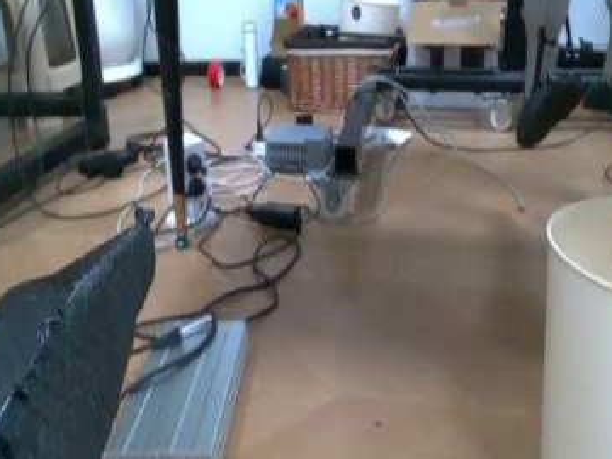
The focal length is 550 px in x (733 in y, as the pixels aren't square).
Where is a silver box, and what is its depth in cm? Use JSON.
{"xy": [174, 427], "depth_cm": 69.8}
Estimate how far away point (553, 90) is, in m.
1.12
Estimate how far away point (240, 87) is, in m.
2.58
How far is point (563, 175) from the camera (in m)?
1.54
